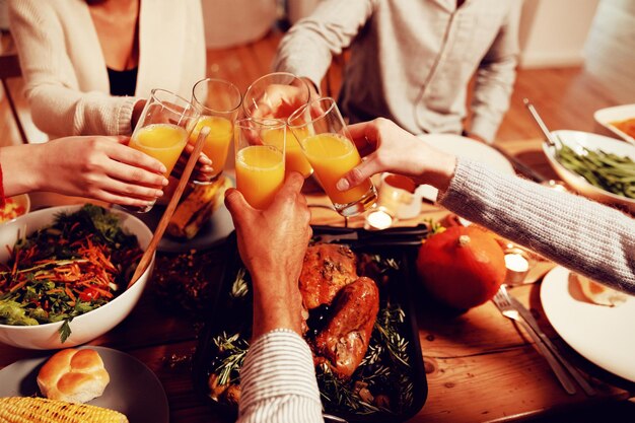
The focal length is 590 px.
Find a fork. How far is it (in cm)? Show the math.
Location: (535, 337)
Edges: (496, 292), (575, 393)
Size in the image = √((575 − 496)² + (393 − 292)²) = 128 px
True size ≈ 19.6 cm
Distance = focal length × true size ÷ size in the image = 590 × 19.6 ÷ 128 = 90.3 cm
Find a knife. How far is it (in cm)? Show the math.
Location: (372, 235)
Edges: (313, 235), (426, 235)
Size in the image = 426 − 313 = 113 px
True size ≈ 17.7 cm
Distance = focal length × true size ÷ size in the image = 590 × 17.7 ÷ 113 = 92.4 cm
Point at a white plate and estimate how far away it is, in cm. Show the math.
Location: (464, 152)
Edges: (420, 138), (508, 160)
Size in the image = √((508 − 420)² + (160 − 138)²) = 91 px
True size ≈ 18.7 cm
Distance = focal length × true size ÷ size in the image = 590 × 18.7 ÷ 91 = 121.2 cm
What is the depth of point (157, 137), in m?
0.854
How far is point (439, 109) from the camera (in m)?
1.523
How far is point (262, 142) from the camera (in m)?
0.841
